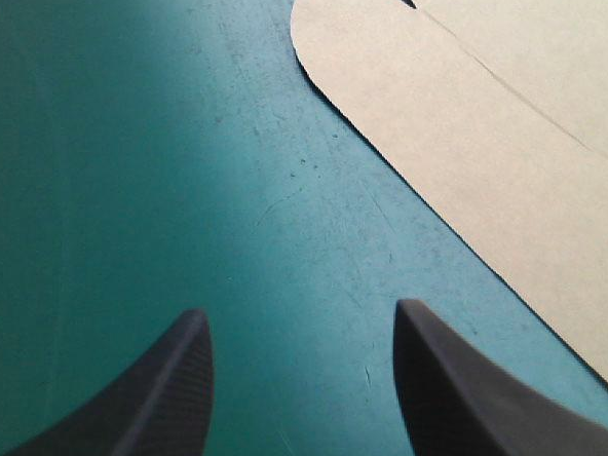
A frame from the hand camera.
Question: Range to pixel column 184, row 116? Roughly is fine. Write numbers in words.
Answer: Three hundred eighty-nine millimetres.

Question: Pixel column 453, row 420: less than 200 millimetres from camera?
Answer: Yes.

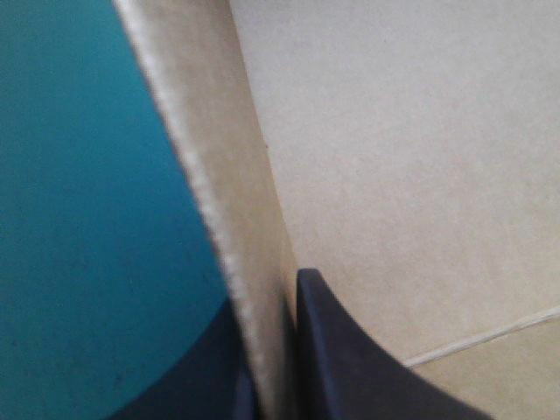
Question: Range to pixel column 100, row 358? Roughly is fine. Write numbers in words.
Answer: Two hundred ninety-five millimetres.

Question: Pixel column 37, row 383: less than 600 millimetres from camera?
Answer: Yes.

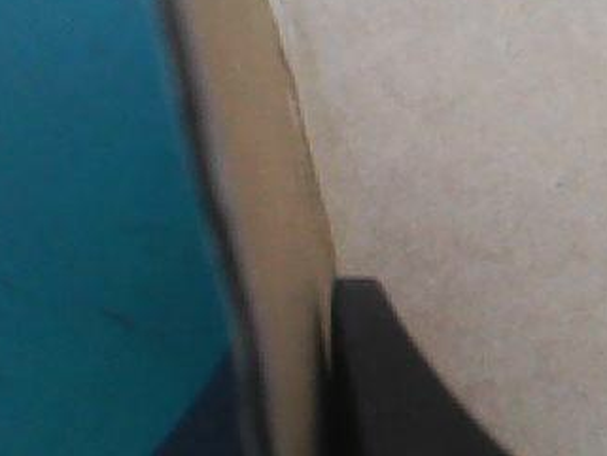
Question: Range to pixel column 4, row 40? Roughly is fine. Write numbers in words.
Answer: One hundred ninety-six millimetres.

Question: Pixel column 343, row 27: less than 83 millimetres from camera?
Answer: No.

